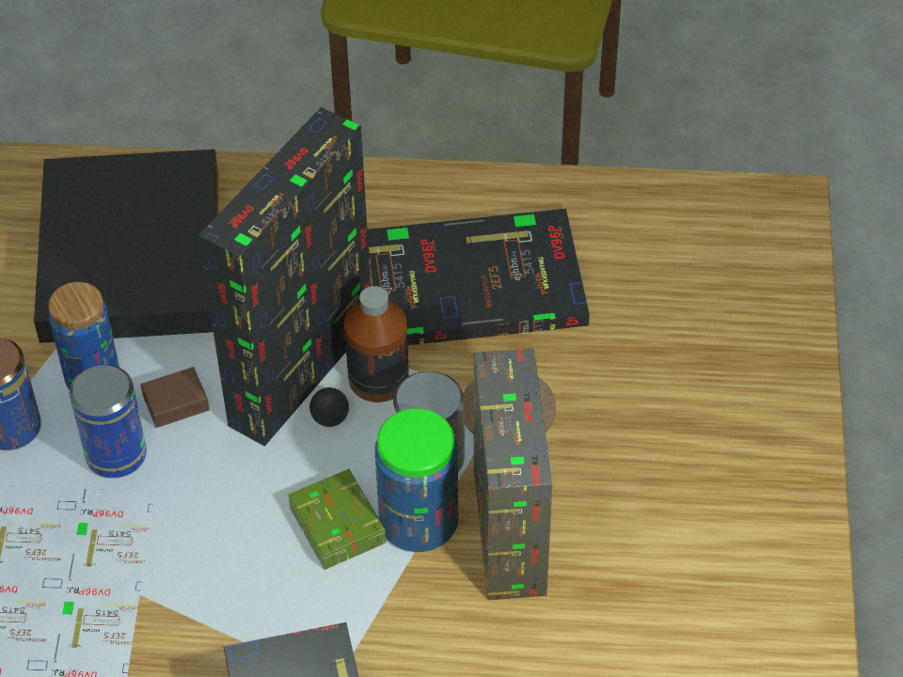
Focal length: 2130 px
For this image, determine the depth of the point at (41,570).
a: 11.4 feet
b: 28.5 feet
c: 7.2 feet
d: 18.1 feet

c

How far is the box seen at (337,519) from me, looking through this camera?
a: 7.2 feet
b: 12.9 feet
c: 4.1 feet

a

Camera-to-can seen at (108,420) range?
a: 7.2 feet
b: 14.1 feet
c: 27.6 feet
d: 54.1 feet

a

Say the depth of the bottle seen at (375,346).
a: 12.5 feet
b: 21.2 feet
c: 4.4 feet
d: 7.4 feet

d

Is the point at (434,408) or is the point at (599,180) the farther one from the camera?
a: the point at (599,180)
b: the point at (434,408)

a

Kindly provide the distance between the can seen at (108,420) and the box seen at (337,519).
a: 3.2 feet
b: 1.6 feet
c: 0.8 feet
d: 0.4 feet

c

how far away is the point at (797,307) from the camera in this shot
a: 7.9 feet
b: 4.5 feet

a

